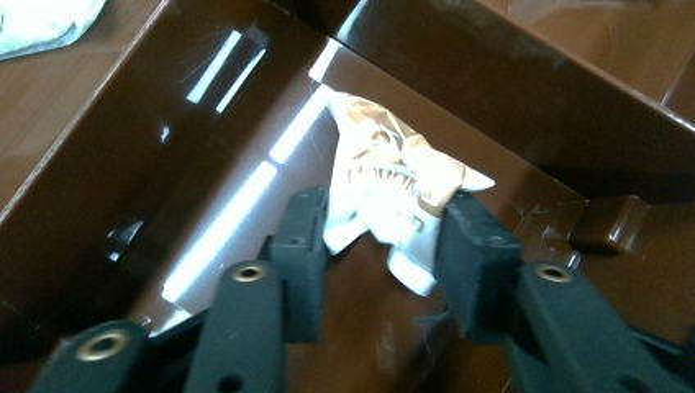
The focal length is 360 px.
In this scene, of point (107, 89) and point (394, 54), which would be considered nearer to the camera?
point (107, 89)

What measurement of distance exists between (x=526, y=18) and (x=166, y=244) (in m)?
0.143

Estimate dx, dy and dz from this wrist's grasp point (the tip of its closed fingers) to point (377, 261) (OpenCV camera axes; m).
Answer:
(0.000, 0.015, 0.003)

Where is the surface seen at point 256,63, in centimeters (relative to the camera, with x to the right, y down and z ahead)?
(-2.9, -4.4, 11.7)

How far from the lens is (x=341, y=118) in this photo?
0.097 metres

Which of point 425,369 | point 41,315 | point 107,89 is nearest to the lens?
point 107,89

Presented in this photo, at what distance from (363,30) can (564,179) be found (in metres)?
0.078

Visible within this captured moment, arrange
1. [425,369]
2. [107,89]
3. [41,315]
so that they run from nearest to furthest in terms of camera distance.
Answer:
1. [107,89]
2. [41,315]
3. [425,369]

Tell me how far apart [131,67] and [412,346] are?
10.7 centimetres

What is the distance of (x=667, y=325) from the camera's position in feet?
0.249

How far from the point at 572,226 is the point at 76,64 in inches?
6.75

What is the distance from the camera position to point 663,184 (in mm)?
86

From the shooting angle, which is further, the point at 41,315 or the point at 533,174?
the point at 533,174

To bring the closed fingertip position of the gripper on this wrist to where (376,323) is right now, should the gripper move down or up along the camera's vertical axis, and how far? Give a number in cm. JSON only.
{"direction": "down", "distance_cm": 3.4}

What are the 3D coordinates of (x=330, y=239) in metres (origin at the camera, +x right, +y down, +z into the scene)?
(-0.004, 0.012, 0.097)

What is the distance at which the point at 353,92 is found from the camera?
11.7cm

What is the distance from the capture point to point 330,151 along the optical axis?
0.116 m

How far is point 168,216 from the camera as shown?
0.115 metres

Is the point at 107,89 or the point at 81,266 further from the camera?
the point at 81,266

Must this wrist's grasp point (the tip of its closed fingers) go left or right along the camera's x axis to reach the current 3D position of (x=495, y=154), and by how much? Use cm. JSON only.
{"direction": "right", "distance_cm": 3.8}

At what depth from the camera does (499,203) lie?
4.51 inches

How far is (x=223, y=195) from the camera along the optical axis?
11.6 cm

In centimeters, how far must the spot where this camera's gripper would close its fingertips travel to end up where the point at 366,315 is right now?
3.2

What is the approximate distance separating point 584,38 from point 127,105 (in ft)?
0.460

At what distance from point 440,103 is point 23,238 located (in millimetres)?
113

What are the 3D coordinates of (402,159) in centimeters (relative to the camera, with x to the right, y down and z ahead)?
(1.5, -1.0, 9.4)

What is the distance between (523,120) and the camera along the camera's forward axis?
0.319ft
